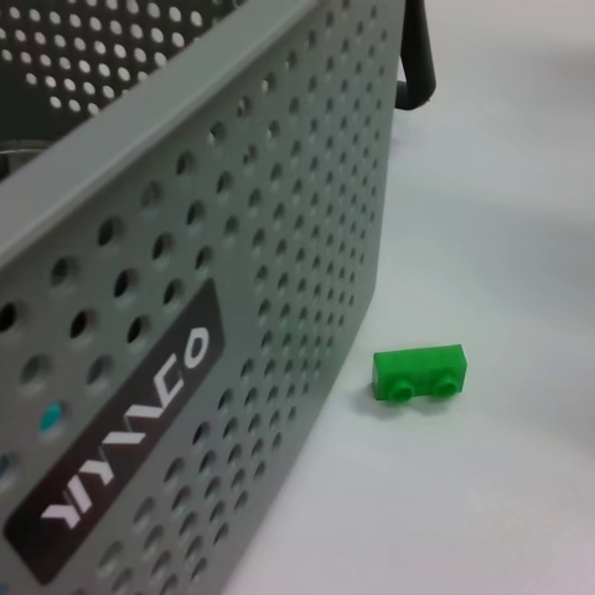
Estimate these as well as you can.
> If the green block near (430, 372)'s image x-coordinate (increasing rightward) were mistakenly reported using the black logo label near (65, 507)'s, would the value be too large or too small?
too small
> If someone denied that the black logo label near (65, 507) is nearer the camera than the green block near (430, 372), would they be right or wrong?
wrong
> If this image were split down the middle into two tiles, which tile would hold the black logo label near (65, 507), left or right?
left
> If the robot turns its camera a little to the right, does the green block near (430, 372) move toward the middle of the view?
yes
